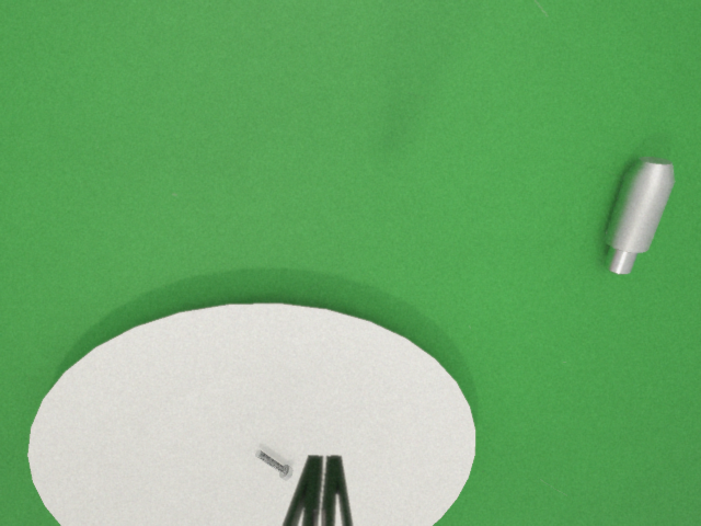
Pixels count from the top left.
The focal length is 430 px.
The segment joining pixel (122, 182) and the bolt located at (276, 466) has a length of 17 centimeters.
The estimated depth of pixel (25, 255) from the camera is 17 centimeters.
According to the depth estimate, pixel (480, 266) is 20 centimeters from the camera.
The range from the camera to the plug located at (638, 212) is 18 centimeters.
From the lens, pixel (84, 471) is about 22 centimeters away.
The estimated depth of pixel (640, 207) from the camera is 17 centimeters.
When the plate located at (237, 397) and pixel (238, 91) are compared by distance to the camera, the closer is pixel (238, 91).
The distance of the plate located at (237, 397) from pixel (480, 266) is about 14 centimeters.
